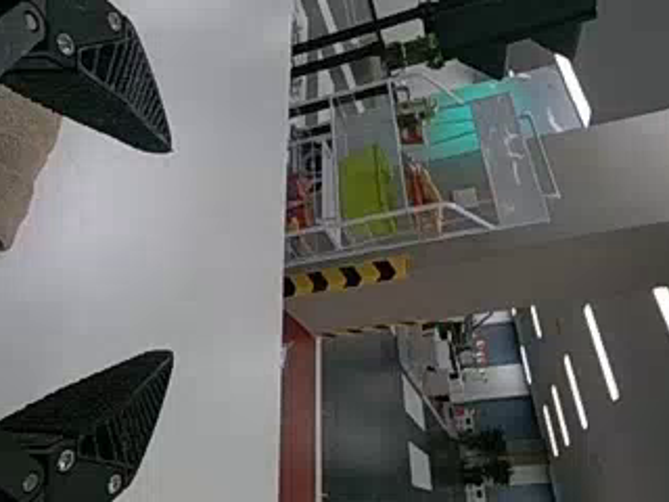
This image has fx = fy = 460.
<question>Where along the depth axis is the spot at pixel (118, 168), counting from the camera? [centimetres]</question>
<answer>39.8 centimetres</answer>
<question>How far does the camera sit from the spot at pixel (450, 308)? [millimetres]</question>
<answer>2826 millimetres</answer>
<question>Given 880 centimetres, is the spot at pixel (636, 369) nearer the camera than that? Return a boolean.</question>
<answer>true</answer>
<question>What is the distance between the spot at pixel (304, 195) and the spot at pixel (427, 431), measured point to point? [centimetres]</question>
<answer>687.5 centimetres</answer>
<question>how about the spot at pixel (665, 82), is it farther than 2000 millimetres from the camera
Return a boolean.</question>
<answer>true</answer>
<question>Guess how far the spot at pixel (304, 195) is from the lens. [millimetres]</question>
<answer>1972 millimetres</answer>
